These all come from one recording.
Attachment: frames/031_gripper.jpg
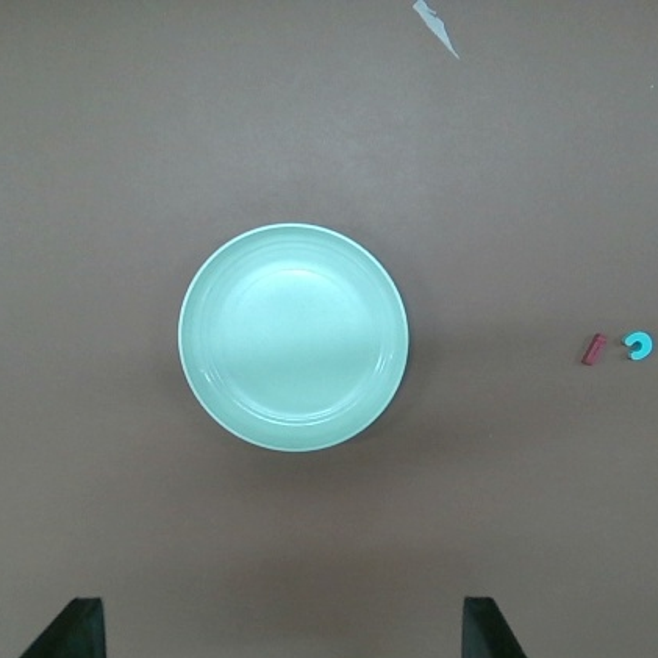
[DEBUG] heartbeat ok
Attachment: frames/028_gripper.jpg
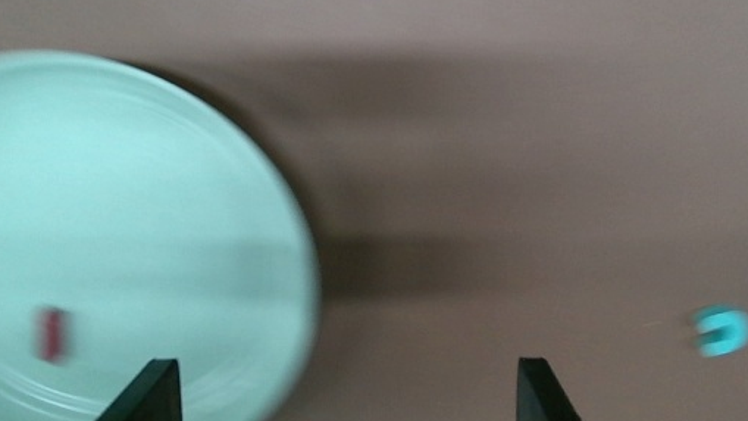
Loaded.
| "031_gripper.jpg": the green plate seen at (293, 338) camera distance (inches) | 21 |
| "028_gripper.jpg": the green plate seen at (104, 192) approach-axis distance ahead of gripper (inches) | 4 |
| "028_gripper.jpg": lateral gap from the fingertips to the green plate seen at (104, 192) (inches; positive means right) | -5 |
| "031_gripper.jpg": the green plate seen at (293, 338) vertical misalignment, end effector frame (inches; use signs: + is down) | -3 |
